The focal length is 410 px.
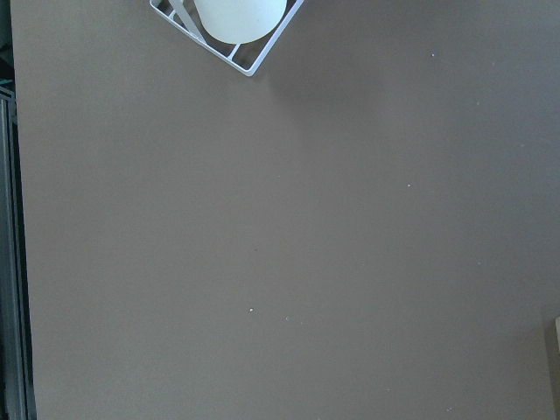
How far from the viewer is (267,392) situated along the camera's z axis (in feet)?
1.366

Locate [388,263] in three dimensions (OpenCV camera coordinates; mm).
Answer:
(108, 52, 410)

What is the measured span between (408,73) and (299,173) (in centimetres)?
14.9

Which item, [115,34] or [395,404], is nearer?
[395,404]

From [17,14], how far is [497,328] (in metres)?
0.611

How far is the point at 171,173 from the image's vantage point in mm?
432

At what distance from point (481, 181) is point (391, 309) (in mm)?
156

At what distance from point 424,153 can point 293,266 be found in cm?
17.5

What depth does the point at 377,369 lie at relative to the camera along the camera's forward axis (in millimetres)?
408

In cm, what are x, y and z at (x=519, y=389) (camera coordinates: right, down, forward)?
(23.3, 17.3, 39.6)

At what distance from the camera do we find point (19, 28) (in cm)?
45.2

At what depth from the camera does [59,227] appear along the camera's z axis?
1.446ft

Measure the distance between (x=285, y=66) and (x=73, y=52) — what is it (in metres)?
0.235

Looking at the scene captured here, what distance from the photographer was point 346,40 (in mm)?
420

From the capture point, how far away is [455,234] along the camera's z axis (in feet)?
1.330

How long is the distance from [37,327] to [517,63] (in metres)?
0.572

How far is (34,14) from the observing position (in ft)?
1.479

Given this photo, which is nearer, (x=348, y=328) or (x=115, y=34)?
(x=348, y=328)

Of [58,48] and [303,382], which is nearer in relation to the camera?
[303,382]

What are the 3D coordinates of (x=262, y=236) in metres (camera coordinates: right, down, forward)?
(-0.019, 0.025, 0.422)

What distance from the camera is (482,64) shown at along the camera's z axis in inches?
16.06
